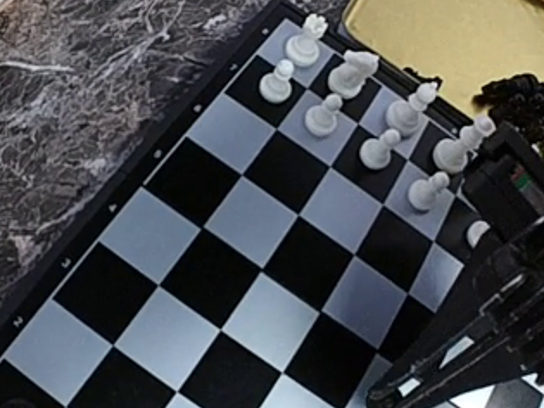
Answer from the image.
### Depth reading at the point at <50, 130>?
10.6 in

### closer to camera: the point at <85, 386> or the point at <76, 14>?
the point at <85, 386>

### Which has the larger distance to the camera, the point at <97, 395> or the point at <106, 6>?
the point at <106, 6>

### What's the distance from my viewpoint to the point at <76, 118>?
10.9 in

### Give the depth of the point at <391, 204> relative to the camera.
11.3 in

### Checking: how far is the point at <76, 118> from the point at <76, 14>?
2.6 in

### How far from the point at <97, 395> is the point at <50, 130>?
5.1 in

